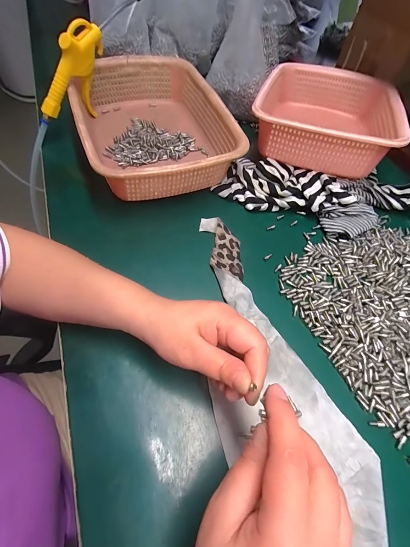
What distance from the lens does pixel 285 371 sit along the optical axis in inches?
11.53

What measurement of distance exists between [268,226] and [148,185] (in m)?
0.178

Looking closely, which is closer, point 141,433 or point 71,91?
point 141,433

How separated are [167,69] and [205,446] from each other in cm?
58.2

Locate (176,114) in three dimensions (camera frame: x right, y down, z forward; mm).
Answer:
(-56, -316, 545)

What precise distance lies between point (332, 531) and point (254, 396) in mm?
76

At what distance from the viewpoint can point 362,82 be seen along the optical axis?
526mm

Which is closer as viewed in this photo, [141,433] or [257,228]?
[141,433]

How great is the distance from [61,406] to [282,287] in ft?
1.193

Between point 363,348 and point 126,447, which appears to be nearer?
point 126,447

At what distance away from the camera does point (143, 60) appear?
18.91 inches

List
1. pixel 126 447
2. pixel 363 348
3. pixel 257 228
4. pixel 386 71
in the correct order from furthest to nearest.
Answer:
pixel 386 71, pixel 257 228, pixel 363 348, pixel 126 447

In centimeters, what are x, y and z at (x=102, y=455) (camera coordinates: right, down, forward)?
(-8.7, 15.4, 23.7)

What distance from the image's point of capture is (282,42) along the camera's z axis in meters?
0.690

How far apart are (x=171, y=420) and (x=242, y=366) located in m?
0.104

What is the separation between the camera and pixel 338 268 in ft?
1.208

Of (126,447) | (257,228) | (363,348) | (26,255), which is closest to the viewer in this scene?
(126,447)

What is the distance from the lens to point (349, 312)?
0.329 metres

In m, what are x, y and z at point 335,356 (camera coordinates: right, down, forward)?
(0.140, 0.088, 0.304)

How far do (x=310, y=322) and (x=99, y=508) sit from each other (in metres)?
0.261

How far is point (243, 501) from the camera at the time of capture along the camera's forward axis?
0.158m

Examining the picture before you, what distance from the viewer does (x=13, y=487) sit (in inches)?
8.30

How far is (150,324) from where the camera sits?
23.2 centimetres
